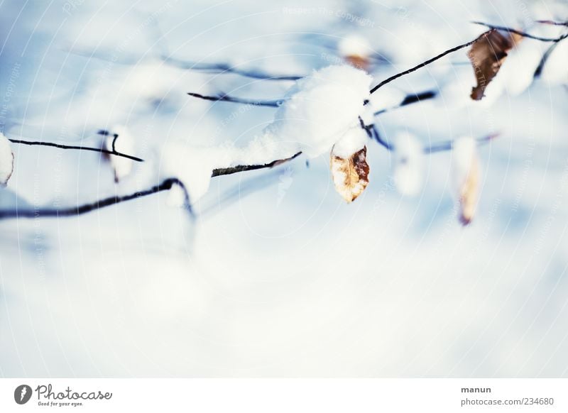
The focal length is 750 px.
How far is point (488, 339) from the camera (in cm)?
65.8
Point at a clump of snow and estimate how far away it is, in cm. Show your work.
Location: (288, 130)
Endpoints: (167, 174), (368, 92)
Span in pixels = √((368 − 167)² + (174 − 92)²) = 217 px
Actual span ≈ 18.6 cm
Distance from the camera = focal length × actual span ÷ span in pixels = 750 × 18.6 ÷ 217 = 64.3 cm
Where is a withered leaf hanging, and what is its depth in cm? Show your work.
Location: (466, 177)
Endpoints: (464, 137), (468, 223)
Span in pixels = √((468 − 464)² + (223 − 137)²) = 86 px
Actual span ≈ 7.6 cm
Distance from the camera = focal length × actual span ÷ span in pixels = 750 × 7.6 ÷ 86 = 66.3 cm
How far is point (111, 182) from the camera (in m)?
0.638
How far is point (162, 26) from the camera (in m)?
0.635
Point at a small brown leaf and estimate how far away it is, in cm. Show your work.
Location: (489, 57)
Endpoints: (471, 98), (501, 32)
Span in pixels = √((501 − 471)² + (98 − 32)²) = 72 px
Actual span ≈ 6.3 cm
Distance from the camera = focal length × actual span ÷ span in pixels = 750 × 6.3 ÷ 72 = 65.6 cm
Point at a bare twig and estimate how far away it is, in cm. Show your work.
Location: (227, 69)
Endpoints: (162, 58), (302, 76)
Span in pixels = √((302 − 162)² + (76 − 58)²) = 141 px
Actual span ≈ 12.1 cm
Distance from the camera = focal length × actual span ÷ span in pixels = 750 × 12.1 ÷ 141 = 64.4 cm
